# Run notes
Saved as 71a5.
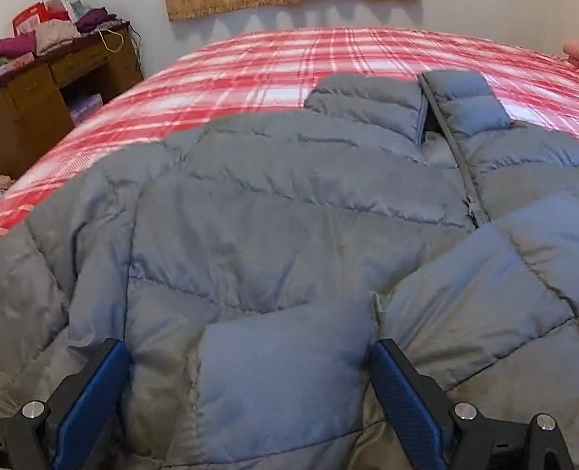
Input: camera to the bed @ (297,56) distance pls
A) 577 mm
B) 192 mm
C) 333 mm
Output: A
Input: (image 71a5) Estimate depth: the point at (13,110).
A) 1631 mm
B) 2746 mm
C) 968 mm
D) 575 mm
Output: C
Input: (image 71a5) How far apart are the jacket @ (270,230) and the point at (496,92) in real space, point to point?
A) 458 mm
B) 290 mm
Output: A
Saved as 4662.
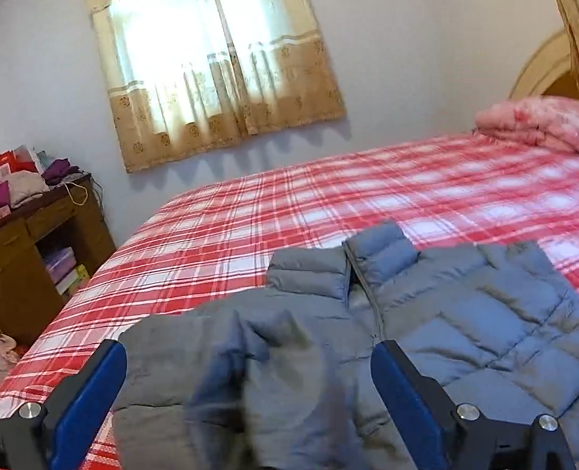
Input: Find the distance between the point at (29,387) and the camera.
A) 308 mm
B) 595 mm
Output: A
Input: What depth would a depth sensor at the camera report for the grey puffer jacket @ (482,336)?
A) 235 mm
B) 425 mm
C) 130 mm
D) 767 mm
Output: A
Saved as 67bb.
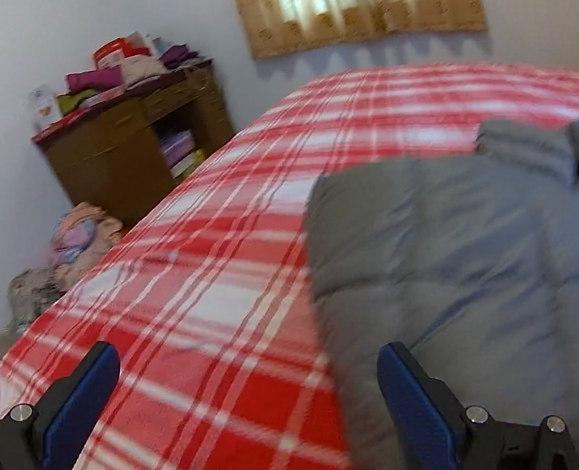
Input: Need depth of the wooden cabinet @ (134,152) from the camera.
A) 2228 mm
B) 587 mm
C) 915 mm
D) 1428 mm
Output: D
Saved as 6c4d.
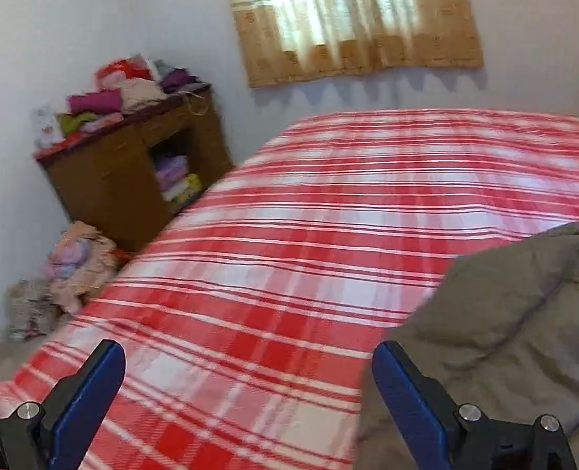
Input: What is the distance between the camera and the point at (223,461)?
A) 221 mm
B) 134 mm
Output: A
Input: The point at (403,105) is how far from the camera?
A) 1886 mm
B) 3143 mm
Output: A
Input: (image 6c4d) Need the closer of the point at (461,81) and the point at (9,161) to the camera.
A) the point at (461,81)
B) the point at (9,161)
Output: B
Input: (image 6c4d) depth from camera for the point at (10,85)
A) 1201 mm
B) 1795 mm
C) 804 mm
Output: A
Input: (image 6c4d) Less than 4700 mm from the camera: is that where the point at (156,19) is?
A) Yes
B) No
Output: A
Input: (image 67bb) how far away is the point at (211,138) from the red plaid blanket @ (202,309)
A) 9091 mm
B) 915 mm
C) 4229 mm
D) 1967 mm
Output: D
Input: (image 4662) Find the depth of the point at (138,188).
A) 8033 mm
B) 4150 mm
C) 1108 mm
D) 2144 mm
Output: D
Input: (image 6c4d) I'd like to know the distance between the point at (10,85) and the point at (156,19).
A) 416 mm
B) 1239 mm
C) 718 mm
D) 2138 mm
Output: B
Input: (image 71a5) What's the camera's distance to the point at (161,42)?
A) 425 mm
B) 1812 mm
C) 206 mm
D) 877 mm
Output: B
